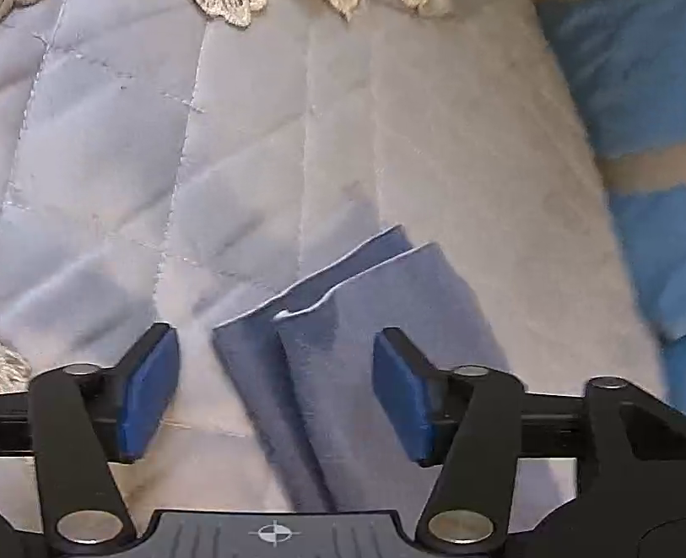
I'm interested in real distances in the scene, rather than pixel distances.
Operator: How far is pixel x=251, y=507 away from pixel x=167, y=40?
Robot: 13.7 centimeters
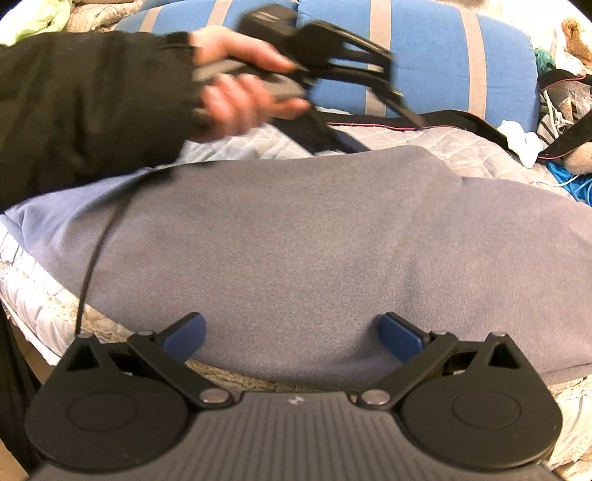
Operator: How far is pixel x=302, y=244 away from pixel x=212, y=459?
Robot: 14.5 centimeters
